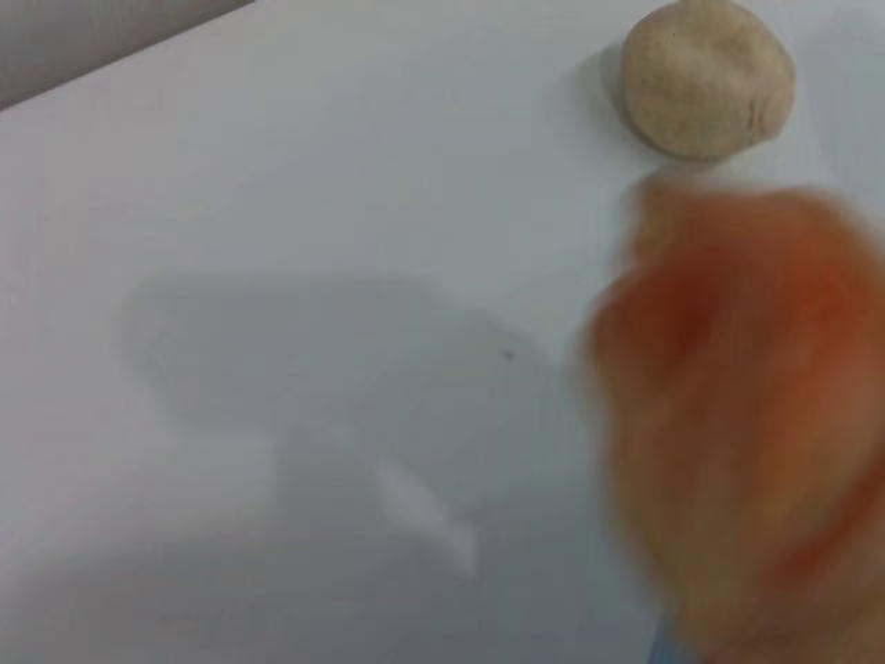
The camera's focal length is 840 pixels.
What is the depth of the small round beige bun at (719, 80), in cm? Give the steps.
Real span ~ 5.9 cm
Endpoints: (624, 80), (794, 80)
Apparent span = 794 - 624 = 170 px
Depth = focal length * real span / apparent span = 840 * 5.9 / 170 = 29.2 cm
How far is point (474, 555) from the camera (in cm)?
26.7
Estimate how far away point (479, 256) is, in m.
0.308
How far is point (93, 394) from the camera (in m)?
0.274
